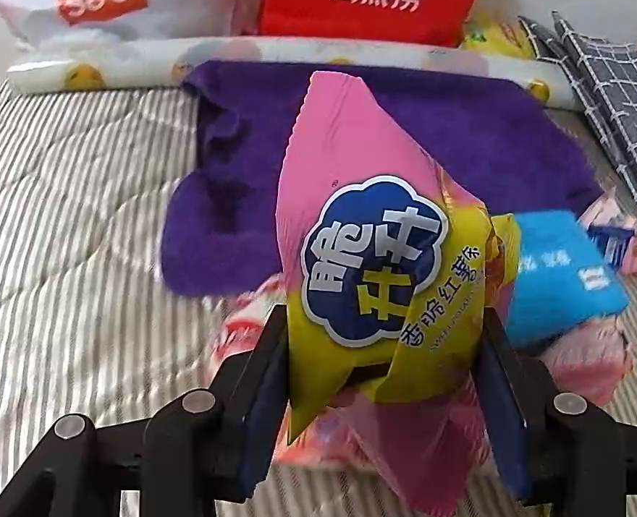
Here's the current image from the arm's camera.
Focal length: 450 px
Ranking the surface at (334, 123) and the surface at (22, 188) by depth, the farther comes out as the surface at (22, 188).
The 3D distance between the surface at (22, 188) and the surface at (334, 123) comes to 30.5 cm.
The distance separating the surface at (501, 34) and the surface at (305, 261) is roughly 55.4 cm.
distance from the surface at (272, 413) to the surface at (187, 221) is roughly 18.5 cm
